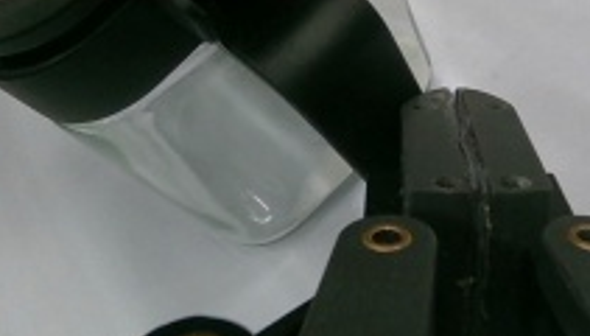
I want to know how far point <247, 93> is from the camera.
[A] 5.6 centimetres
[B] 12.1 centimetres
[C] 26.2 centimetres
[B] 12.1 centimetres
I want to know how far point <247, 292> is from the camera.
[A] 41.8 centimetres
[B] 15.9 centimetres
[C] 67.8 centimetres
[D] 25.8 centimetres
[B] 15.9 centimetres
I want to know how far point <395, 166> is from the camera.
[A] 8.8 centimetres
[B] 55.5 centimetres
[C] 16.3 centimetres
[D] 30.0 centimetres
[A] 8.8 centimetres
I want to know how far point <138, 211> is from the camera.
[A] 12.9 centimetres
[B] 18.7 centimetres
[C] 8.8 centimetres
[B] 18.7 centimetres
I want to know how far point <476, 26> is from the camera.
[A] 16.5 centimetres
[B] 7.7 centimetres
[A] 16.5 centimetres
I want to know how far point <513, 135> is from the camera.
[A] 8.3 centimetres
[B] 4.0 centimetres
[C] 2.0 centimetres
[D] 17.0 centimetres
[A] 8.3 centimetres
